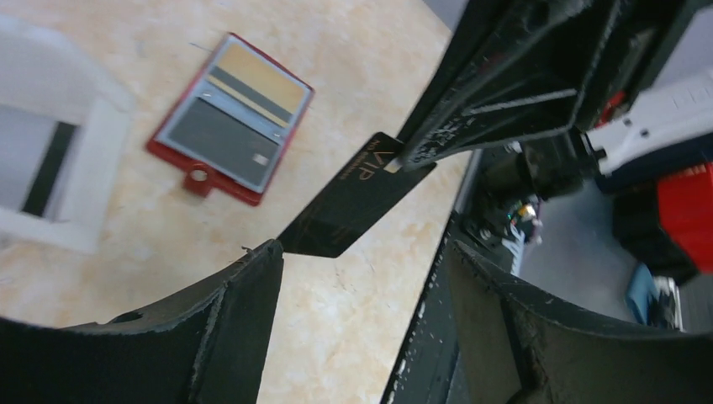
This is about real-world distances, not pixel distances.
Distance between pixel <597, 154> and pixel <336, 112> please 28.8 cm
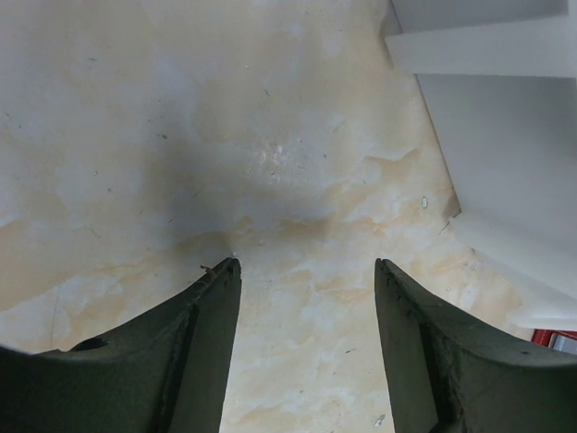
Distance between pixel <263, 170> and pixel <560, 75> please 9.4 cm
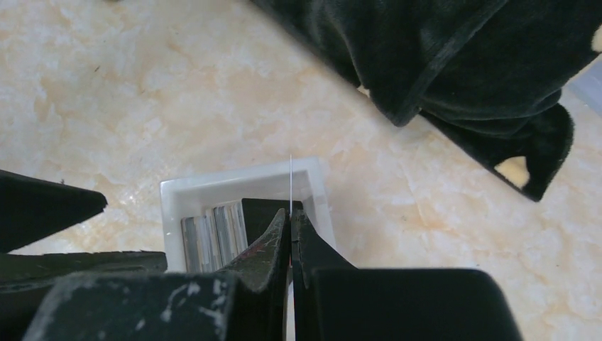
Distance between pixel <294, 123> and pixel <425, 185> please 15.3 cm
